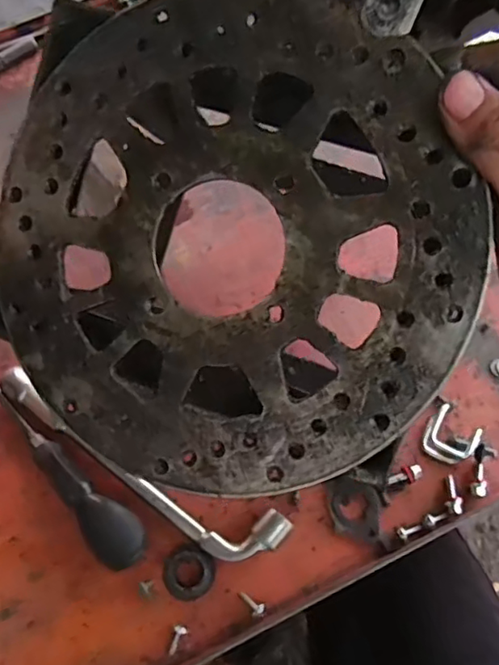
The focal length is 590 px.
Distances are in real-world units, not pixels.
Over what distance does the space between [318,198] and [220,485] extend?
0.130 metres

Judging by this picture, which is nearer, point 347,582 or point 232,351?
point 232,351

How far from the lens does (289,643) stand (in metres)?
0.743

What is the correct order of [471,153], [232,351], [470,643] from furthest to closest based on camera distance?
[470,643] → [232,351] → [471,153]

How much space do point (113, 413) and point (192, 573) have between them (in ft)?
0.585

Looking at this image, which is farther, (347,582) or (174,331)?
(347,582)

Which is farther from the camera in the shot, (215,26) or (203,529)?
(203,529)

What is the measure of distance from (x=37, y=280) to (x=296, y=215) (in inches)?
4.85

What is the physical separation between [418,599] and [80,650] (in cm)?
30.6

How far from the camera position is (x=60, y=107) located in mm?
271

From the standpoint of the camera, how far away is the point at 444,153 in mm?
235

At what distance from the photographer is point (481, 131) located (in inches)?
8.65

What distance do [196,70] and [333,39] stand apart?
0.188 feet

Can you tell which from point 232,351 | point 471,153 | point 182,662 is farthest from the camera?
point 182,662

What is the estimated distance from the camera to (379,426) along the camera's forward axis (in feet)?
0.792

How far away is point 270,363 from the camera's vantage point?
250 mm

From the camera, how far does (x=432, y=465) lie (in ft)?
1.359

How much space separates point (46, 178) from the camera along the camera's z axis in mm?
271

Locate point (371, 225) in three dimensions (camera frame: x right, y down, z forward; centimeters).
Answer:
(4.9, -4.3, 24.2)

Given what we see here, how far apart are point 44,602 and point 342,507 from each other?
214mm

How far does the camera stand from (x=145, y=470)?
26.3 cm

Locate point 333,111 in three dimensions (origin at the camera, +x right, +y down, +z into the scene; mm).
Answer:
(33, -88, 244)

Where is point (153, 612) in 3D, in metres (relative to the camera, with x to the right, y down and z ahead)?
(-0.064, 0.187, 0.375)
